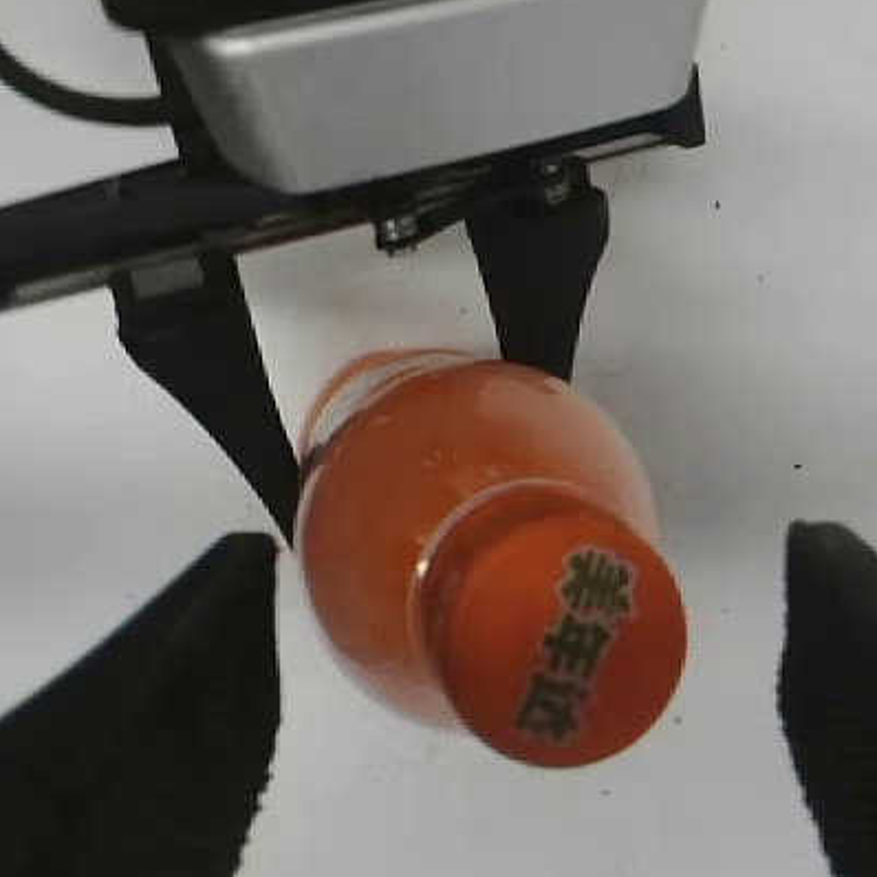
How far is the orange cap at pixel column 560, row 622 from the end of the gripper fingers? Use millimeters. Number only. 3
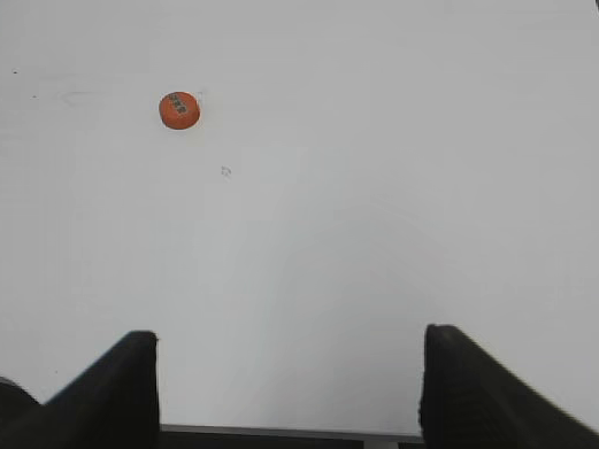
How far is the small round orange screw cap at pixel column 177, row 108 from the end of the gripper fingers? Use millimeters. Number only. 345
